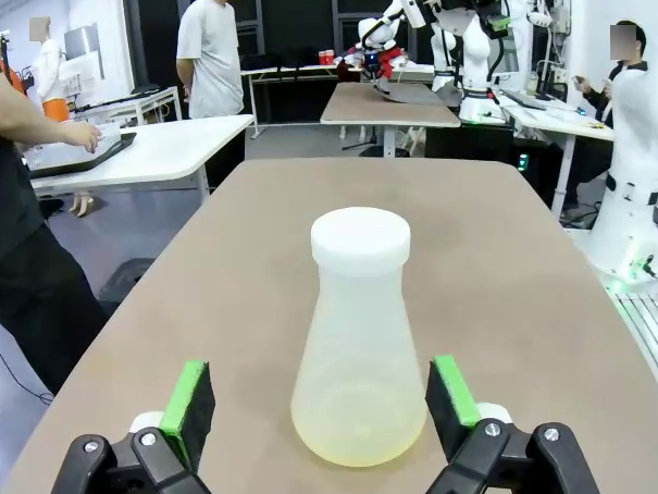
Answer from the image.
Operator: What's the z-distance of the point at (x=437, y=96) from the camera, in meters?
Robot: 2.069 m
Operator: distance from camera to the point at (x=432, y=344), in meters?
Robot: 0.355 m
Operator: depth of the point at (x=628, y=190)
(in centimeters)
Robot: 55.5 cm
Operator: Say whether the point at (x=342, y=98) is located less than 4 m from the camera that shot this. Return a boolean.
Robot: true
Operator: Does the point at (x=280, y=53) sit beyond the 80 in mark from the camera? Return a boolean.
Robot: true
